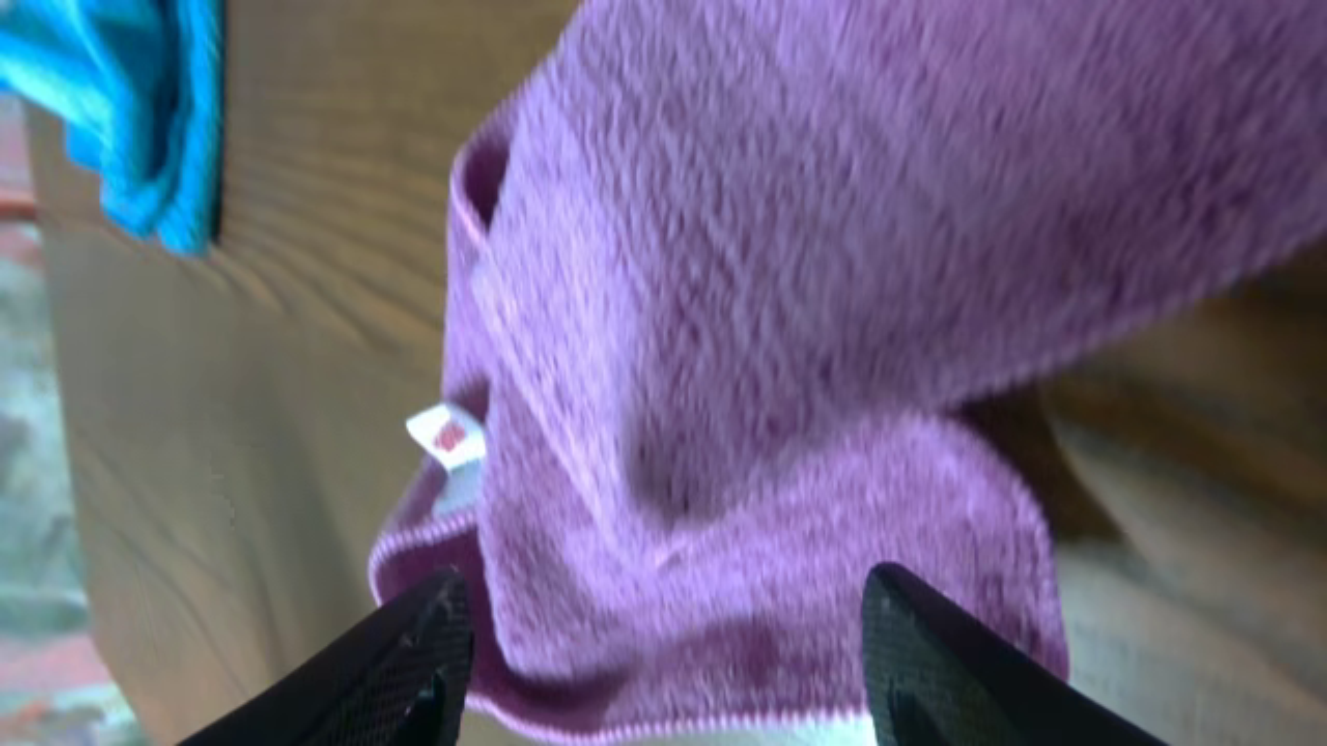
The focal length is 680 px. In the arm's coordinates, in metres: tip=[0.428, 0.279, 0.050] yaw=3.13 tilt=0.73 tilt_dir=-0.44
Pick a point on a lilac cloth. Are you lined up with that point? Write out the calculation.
Lilac cloth: at (822, 208)
Spot straight below the gripper: (806, 524)
Offset right in the image ≈ 0.008 m
Offset up in the image ≈ 0.058 m
Image right, in the arm's axes = (cos(yaw), sin(yaw)) = (cos(3.13), sin(3.13)) = (-1.000, 0.012)
Image up, in the arm's axes = (-sin(yaw), cos(yaw)) = (-0.012, -1.000)
Move = offset right * image right + offset up * image up = 0.008 * (-1.000, 0.012) + 0.058 * (-0.012, -1.000) = (-0.009, -0.058) m
Target = tip + move = (0.428, 0.279) + (-0.009, -0.058) = (0.419, 0.221) m
Length of the move = sqrt((-0.009)^2 + (-0.058)^2) = 0.059 m
Lined up (within 0.02 m)? 0.059 >= 0.02, so no
